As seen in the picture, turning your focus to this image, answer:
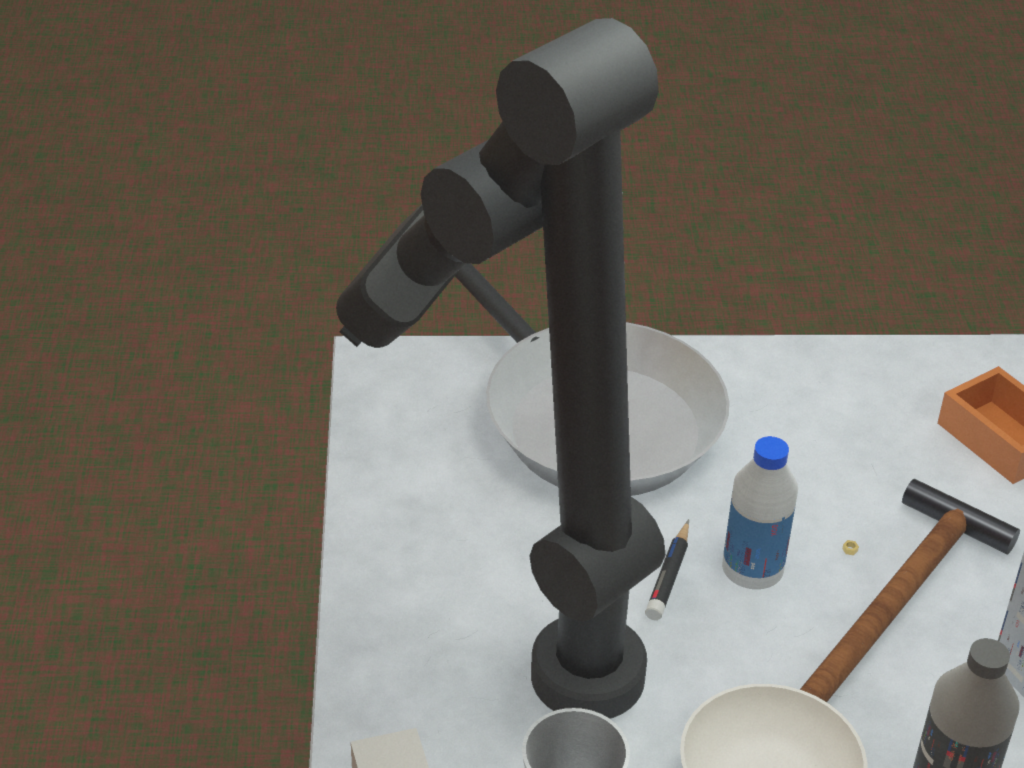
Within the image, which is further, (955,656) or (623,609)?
(955,656)

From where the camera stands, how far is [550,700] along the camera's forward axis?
5.196 ft

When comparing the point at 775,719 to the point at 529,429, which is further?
the point at 529,429

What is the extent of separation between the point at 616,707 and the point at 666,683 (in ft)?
0.211

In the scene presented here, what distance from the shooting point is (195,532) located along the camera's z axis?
2632 millimetres

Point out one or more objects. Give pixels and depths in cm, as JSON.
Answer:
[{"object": "hammer", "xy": [909, 578], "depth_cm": 168.9}, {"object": "bottle", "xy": [760, 517], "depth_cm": 164.8}]

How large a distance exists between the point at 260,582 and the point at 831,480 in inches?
39.66

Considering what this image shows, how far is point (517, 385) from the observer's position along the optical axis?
1.891 metres

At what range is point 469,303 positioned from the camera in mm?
3042

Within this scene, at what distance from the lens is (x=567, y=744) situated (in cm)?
149.5

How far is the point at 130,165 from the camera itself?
10.881 ft

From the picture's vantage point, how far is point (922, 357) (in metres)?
1.967

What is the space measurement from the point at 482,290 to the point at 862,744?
65.4cm

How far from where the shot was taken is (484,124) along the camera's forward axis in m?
3.447

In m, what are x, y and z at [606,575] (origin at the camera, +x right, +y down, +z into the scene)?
(0.075, 0.152, 1.478)

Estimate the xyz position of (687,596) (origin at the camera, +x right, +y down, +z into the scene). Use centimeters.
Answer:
(16.0, 19.4, 169.9)

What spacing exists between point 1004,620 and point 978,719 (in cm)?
20.1
